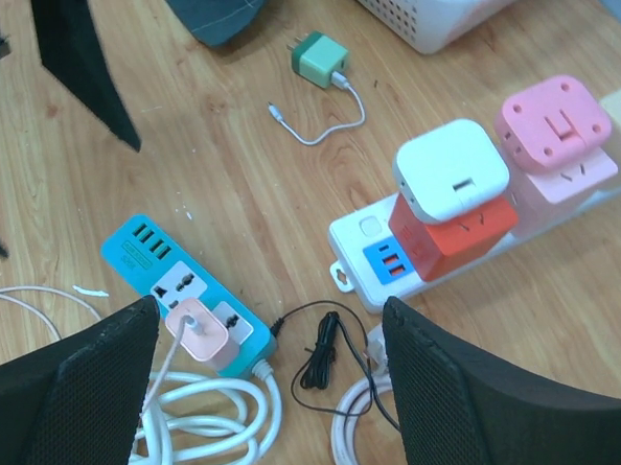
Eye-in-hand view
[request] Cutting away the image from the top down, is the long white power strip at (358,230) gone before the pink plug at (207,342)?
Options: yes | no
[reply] yes
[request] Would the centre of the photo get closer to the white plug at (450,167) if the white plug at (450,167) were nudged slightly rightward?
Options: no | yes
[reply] no
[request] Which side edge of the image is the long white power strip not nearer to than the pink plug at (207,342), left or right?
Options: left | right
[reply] left
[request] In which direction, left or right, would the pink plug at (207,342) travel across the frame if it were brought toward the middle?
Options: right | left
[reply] right
